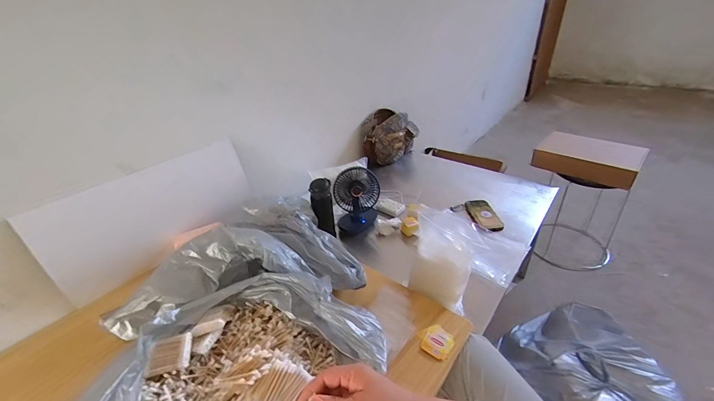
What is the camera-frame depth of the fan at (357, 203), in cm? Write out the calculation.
Edge pixels: (356, 166), (356, 235)
Physical span parallel to the image plane ~ 22.7 cm
Apparent span = 235 - 166 = 69 px
Focal length ~ 320 px
Distance = focal length * physical span / apparent span = 320 * 22.7 / 69 = 105.3 cm
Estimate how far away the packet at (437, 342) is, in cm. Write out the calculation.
Edge pixels: (421, 331), (450, 351)
Physical span parallel to the image plane ~ 7.4 cm
Apparent span = sqrt((450 - 421)**2 + (351 - 331)**2) = 35 px
Distance = focal length * physical span / apparent span = 320 * 7.4 / 35 = 67.7 cm
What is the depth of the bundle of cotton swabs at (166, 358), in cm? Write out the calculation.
Edge pixels: (190, 332), (146, 378)
Physical span parallel to the image plane ~ 10.5 cm
Apparent span = sqrt((190 - 146)**2 + (378 - 332)**2) = 64 px
Distance = focal length * physical span / apparent span = 320 * 10.5 / 64 = 52.5 cm
